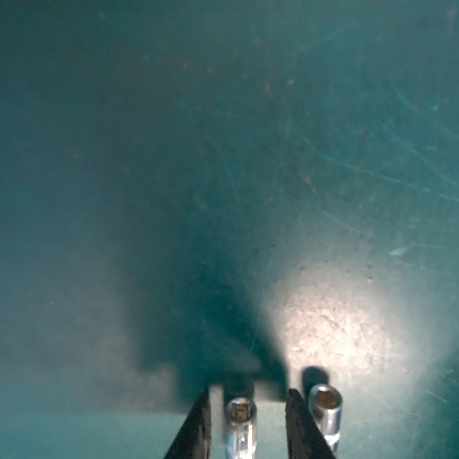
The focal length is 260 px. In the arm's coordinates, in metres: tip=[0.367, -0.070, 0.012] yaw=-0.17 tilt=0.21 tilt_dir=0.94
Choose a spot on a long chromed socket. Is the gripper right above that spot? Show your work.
Long chromed socket: pixel (241, 407)
Spot straight below the gripper: (250, 384)
Error right in the picture ≈ -0.003 m
Error up in the picture ≈ -0.005 m
Picture right, in the arm's axes = (cos(yaw), sin(yaw)) = (cos(-0.17), sin(-0.17)) = (0.986, -0.169)
Picture up, in the arm's axes = (-sin(yaw), cos(yaw)) = (0.169, 0.986)
Move = error right × picture right + error up × picture up = -0.003 × (0.986, -0.169) + (-0.005) × (0.169, 0.986) = (-0.004, -0.004) m
New position = tip + move = (0.367, -0.070) + (-0.004, -0.004) = (0.363, -0.074) m
Distance to move = √((-0.004)² + (-0.004)²) = 0.006 m
Lined up (within 0.02 m)? 0.006 < 0.02, so yes
